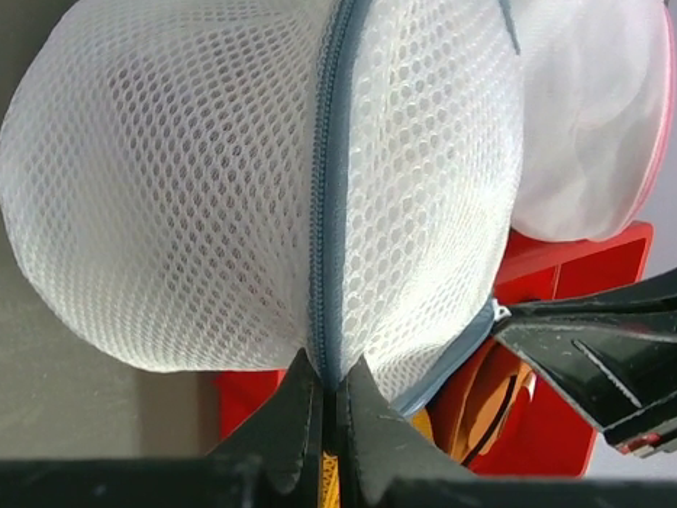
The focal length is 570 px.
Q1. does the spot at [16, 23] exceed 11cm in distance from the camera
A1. yes

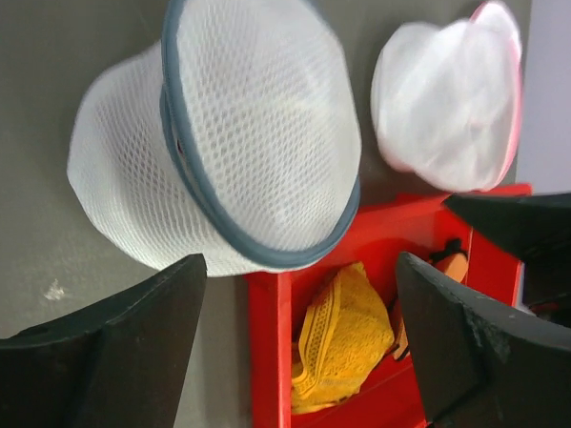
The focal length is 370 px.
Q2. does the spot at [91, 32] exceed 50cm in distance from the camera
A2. no

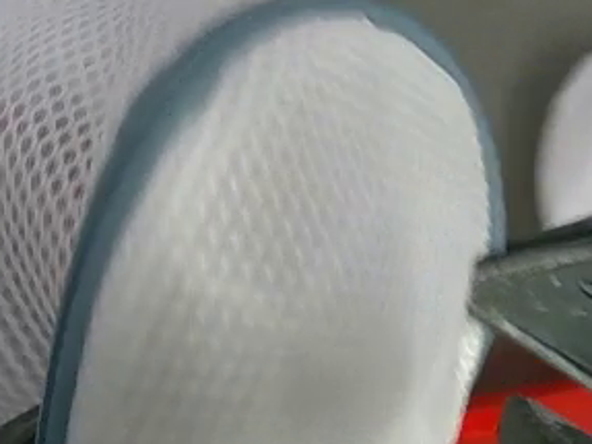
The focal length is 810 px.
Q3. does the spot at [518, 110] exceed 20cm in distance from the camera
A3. yes

